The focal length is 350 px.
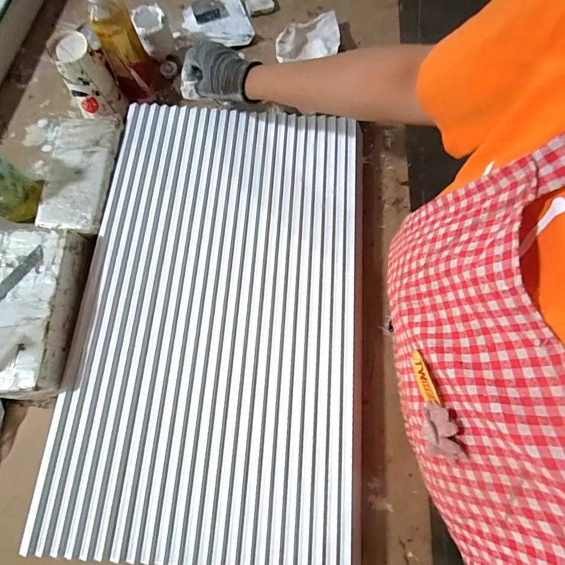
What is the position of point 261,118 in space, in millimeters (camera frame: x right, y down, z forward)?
(-36, -278, 594)

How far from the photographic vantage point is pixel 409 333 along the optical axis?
0.239 m

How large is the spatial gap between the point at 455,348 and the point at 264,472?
0.400 metres

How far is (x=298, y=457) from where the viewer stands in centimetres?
52.3

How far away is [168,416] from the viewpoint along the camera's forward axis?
0.549 meters

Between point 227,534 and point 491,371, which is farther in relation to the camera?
point 227,534

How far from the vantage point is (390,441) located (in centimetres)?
48.6

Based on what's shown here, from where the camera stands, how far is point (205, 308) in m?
0.632

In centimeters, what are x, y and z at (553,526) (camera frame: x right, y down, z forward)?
(12.7, 11.4, 16.4)

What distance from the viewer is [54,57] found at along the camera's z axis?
547mm

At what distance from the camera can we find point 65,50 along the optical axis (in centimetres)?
54.5

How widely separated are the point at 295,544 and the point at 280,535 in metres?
0.021

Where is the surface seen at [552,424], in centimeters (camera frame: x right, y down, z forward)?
(12.8, 6.7, 16.7)

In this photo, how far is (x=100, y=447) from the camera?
19.42 inches

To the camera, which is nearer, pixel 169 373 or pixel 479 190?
pixel 479 190

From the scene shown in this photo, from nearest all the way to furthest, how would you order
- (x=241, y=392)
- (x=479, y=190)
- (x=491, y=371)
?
(x=491, y=371), (x=479, y=190), (x=241, y=392)

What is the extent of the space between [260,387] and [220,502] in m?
0.170

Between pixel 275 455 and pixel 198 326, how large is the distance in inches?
9.79

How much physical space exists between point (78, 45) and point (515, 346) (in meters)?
0.692

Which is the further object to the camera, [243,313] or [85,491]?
[243,313]

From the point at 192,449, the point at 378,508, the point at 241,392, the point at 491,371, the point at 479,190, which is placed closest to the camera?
the point at 491,371

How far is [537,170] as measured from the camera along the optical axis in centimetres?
18.3

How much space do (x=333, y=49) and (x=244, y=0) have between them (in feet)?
0.807
